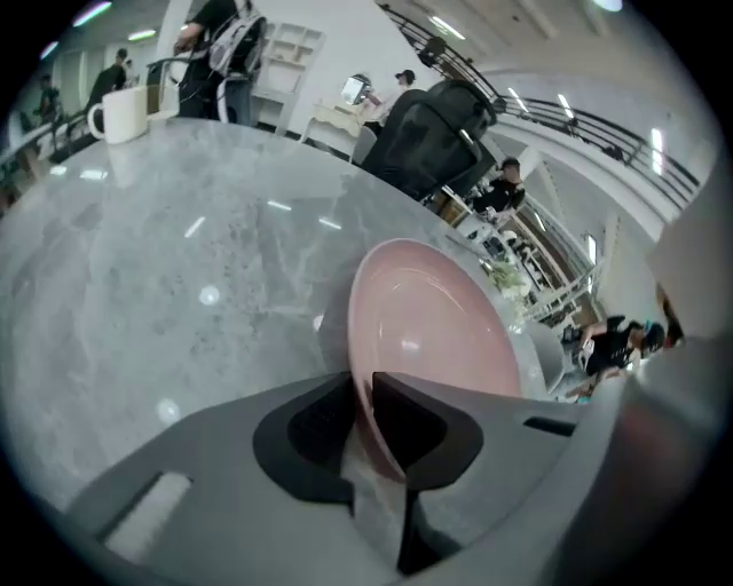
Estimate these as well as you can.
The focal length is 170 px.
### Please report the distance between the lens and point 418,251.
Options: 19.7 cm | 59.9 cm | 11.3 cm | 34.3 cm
19.7 cm

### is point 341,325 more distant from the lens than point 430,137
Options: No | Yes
No

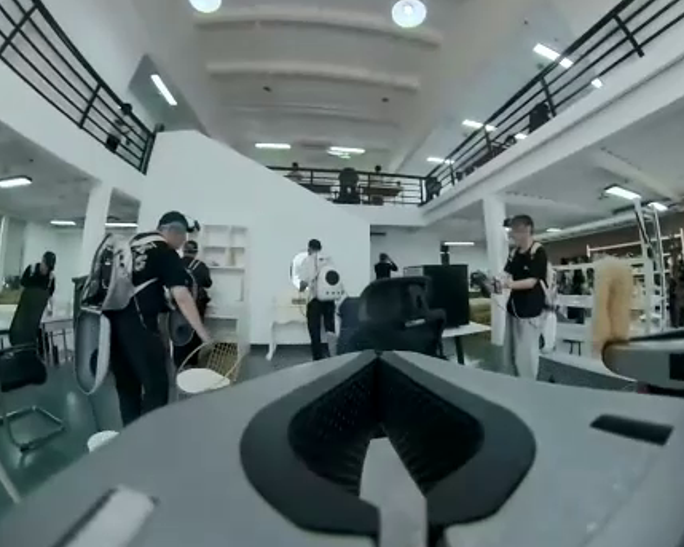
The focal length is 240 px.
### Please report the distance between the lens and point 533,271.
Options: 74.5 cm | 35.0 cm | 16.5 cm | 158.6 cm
158.6 cm

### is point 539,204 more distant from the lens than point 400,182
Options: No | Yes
No

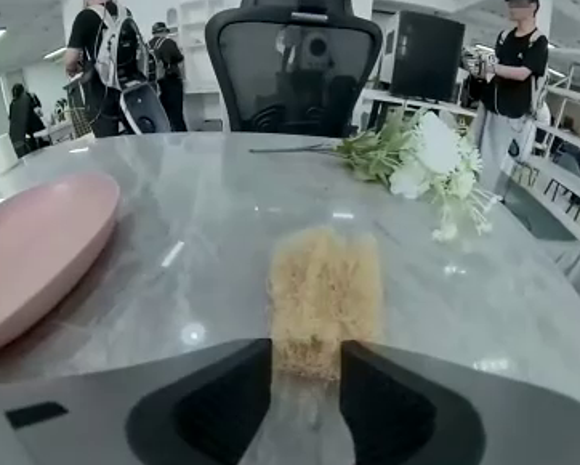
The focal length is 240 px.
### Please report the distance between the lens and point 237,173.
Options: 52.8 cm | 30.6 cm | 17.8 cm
30.6 cm

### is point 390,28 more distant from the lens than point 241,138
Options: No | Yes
Yes

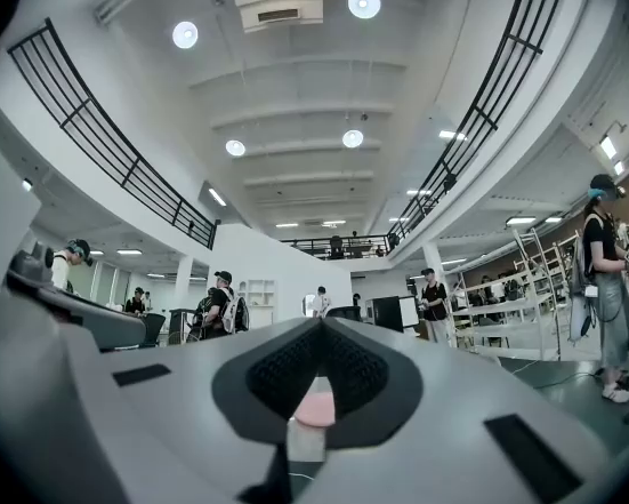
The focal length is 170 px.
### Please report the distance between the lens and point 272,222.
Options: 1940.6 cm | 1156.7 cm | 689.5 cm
689.5 cm

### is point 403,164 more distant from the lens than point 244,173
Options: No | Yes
No

